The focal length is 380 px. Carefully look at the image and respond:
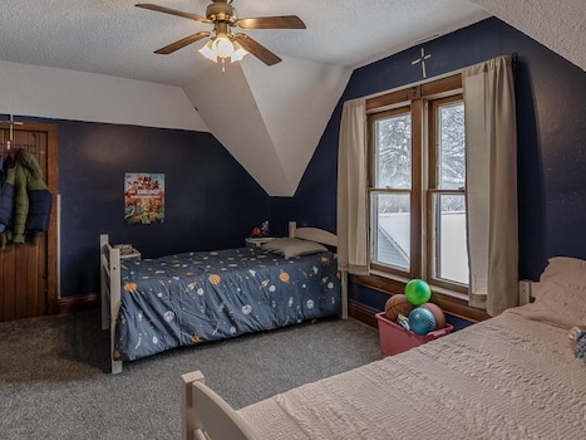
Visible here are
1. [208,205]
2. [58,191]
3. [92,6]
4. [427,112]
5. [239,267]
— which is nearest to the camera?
[92,6]

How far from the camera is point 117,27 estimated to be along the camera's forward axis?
276cm

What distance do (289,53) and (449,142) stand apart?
1543 mm

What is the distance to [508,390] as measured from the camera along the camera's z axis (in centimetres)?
127

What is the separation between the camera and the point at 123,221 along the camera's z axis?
438 cm

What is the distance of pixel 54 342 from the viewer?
11.1ft

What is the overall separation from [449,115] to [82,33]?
2827 mm

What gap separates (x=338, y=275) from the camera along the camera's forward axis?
147 inches

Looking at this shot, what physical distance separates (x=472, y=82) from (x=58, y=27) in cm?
292

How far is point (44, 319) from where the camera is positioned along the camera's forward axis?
13.0 ft

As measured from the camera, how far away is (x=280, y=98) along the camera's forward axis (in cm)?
357

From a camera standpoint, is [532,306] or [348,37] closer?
[532,306]

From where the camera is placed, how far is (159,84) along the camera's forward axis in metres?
4.32

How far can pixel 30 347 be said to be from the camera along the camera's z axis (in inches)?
129

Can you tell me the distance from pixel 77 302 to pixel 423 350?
384cm

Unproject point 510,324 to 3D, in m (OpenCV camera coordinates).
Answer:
(1.07, 0.51, 1.82)

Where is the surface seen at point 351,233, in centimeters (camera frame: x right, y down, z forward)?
(55, 12, 349)

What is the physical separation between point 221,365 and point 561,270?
7.50 ft

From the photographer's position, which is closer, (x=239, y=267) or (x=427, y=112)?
(x=427, y=112)

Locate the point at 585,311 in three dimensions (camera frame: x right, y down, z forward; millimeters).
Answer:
(1382, 429, 1715)

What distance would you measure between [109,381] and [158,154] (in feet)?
8.51

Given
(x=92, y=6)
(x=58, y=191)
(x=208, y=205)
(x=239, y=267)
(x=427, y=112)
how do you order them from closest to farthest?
(x=92, y=6), (x=427, y=112), (x=239, y=267), (x=58, y=191), (x=208, y=205)

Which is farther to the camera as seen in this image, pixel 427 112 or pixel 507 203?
pixel 427 112
